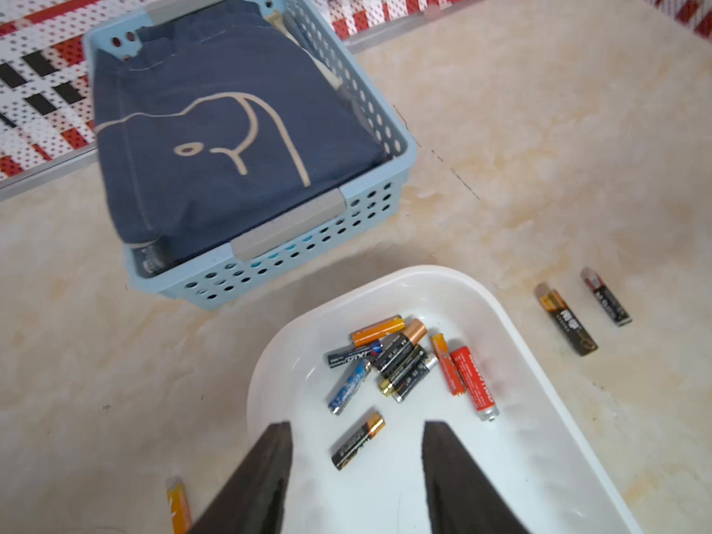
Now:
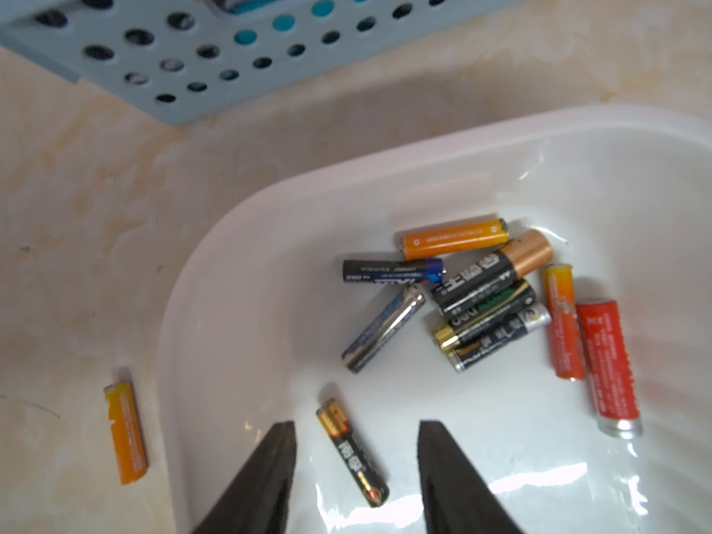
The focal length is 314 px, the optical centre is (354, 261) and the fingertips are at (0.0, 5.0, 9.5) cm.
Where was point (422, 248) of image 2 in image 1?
[363, 338]
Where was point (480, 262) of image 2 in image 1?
[394, 339]
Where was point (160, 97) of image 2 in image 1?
[209, 297]
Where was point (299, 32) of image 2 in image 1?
[280, 257]
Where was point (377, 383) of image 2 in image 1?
[353, 422]
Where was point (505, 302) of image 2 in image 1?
[411, 357]
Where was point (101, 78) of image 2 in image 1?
[186, 295]
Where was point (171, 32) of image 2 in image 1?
[225, 270]
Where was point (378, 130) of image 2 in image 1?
[326, 288]
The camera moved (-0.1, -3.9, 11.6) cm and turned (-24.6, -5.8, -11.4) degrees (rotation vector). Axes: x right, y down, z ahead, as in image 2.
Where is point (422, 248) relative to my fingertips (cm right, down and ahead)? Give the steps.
Same point in image 1: (363, 338)
Lens distortion: small, but non-square pixels can throw off triangulation
Depth by eye ≈ 13.4 cm
Right of the camera = (x - centre x) × depth / focal length = (422 - 354) × 13.4 / 314 = 2.9 cm
Down from the camera = (y - centre y) × depth / focal length = (248 - 261) × 13.4 / 314 = -0.6 cm
Offset = (right, down, depth) - fingertips = (2.9, -0.6, 13.4) - (0.0, 5.0, 9.5) = (2.9, -5.6, 3.9) cm
Is that point where the fingertips would close? no
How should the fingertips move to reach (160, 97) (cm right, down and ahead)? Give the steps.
Same point in image 1: (209, 297)
Lens distortion: small
Corrected for the turn = (209, 297) rotated by (24.6, 5.8, 11.4) degrees = (248, 133)
Disparity in x = 248 - 160 = 88 px
Pixels from centre = 248 - 354 = -106 px
Depth = (focal length × move right - pixels from centre × move ahead) / disparity = (314 × (-0.1) - (-106) × 11.6) / 88 = (-31.4 - (-1229.6)) / 88 = 1198.2 / 88 = 13.6 cm
Right of the camera ≈ -8.4 cm
Down from the camera ≈ -6.7 cm
Offset = (right, down, depth) - fingertips = (-8.4, -6.7, 13.6) - (0.0, 5.0, 9.5) = (-8.4, -11.7, 4.1) cm
Is that point where the fingertips would close? no
